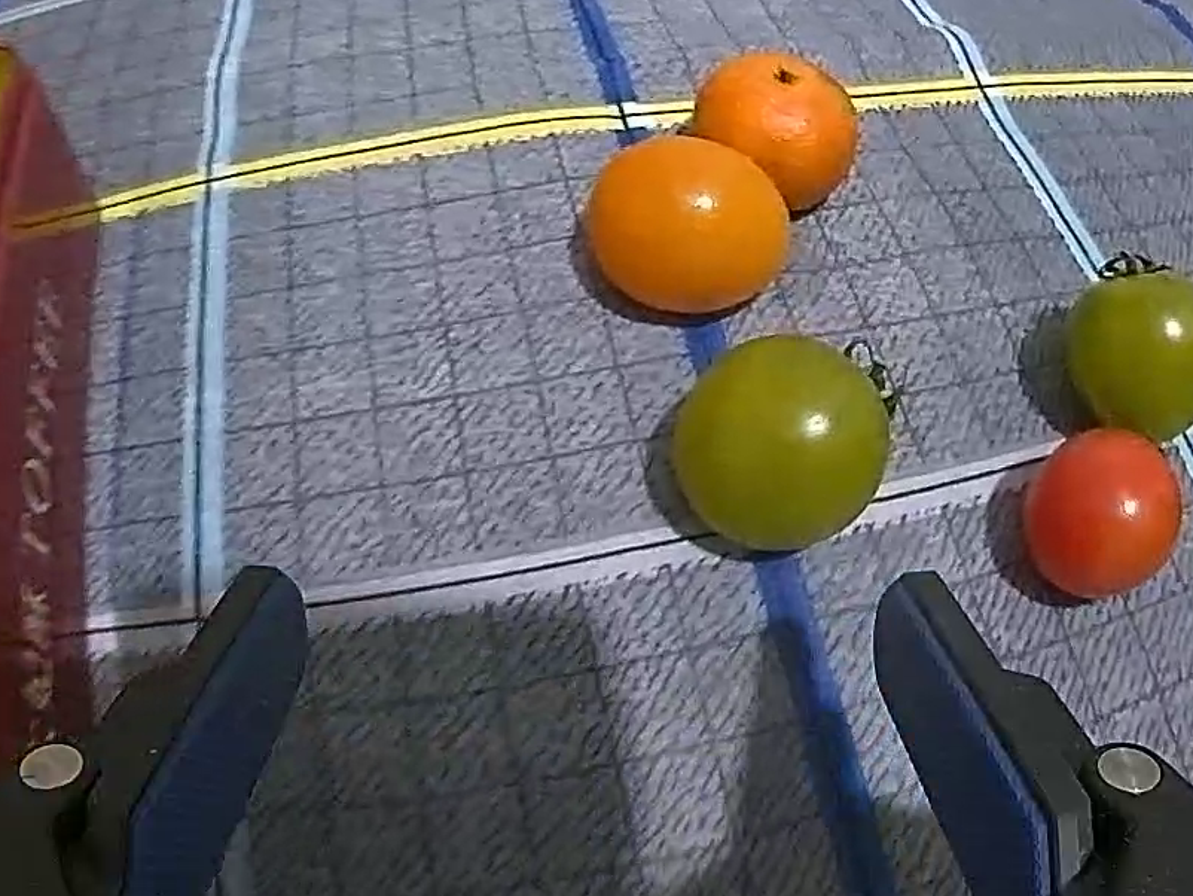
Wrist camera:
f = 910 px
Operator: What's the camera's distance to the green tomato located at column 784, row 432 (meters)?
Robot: 0.136 meters
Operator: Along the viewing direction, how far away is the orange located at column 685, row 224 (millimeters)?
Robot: 167 millimeters
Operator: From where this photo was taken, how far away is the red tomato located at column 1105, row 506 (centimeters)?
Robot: 13.6 centimeters
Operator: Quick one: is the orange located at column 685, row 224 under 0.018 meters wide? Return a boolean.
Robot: false
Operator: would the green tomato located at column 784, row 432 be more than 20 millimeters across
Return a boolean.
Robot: true
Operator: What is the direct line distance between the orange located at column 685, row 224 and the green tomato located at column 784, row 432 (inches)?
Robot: 1.9 inches
